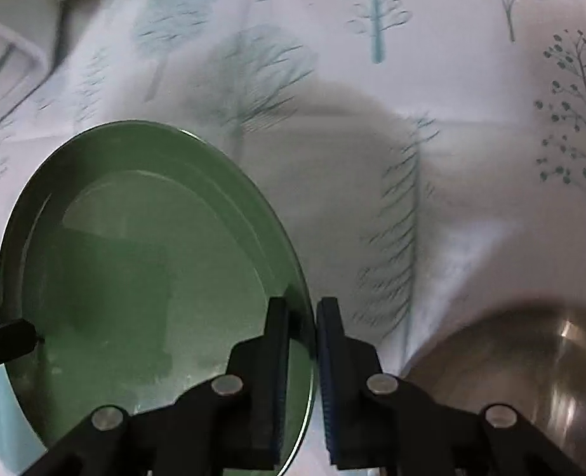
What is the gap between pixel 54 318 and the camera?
163mm

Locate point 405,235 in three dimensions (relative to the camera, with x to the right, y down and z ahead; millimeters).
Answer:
(60, -1, 202)

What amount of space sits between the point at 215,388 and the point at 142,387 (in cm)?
9.2

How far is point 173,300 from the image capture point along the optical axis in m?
0.146

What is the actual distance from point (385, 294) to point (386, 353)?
1.27 inches

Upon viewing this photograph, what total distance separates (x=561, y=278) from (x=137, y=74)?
1.082 ft

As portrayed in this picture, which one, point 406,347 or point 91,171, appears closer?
point 91,171

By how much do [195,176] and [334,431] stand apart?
10.3cm

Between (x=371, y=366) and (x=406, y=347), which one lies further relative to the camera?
(x=406, y=347)

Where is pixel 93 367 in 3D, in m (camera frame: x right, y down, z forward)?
(-0.092, 0.062, 0.156)

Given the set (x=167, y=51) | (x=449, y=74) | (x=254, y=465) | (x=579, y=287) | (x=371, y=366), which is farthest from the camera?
(x=167, y=51)

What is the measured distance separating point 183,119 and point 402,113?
0.148 m

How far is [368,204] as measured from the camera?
0.690 feet

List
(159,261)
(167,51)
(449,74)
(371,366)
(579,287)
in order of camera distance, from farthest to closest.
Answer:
(167,51) > (449,74) > (579,287) > (159,261) > (371,366)

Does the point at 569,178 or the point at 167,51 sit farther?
the point at 167,51

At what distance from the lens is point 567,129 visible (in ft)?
0.583

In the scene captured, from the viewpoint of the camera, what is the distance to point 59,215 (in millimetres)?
164

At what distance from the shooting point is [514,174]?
0.186m

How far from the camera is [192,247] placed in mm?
144

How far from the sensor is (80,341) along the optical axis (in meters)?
0.159

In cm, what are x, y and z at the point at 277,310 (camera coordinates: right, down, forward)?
(-0.5, 2.1, 11.0)

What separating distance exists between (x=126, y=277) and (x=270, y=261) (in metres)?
0.067

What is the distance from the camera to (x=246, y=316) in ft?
0.450
